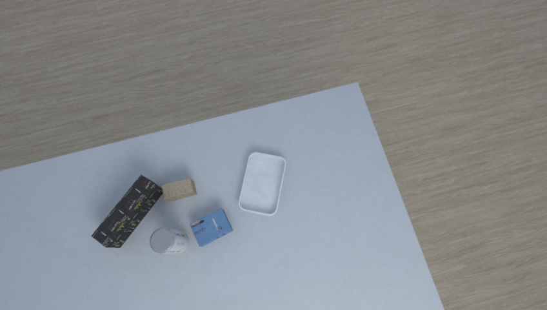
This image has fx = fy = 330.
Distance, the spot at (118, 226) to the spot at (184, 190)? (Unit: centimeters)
16.6
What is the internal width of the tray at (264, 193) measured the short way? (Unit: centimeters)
9.3
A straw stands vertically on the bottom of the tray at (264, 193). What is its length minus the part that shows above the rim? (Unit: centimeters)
1.4
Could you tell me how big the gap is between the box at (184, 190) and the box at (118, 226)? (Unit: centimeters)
0.6
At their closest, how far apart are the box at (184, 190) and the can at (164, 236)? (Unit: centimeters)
7.8
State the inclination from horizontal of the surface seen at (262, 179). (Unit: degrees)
0
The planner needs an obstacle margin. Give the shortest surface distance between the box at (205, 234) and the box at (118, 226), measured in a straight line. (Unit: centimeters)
11.4
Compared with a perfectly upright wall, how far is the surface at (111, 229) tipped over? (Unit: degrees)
90
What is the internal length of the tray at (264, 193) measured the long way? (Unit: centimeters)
14.8
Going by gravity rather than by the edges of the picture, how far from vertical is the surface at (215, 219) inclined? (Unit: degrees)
90
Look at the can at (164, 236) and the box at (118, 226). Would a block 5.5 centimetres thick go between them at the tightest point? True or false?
true
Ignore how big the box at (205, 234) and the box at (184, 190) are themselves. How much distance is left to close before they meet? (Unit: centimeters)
6.6
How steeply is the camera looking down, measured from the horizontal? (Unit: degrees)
74
